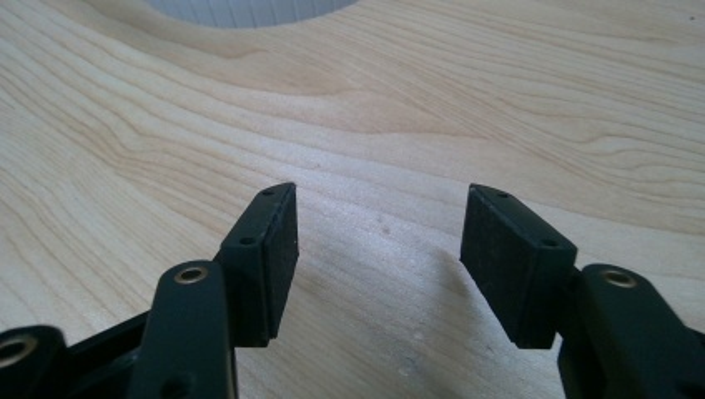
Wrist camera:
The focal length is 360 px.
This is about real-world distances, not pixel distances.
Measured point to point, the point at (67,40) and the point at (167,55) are 57 millimeters apart.
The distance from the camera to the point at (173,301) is 61 millimeters.
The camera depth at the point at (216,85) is 161 millimeters.
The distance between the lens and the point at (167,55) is 173 millimeters.
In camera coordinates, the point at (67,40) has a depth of 182 millimeters.
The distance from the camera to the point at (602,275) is 67 millimeters.
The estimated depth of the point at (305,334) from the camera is 107 millimeters.
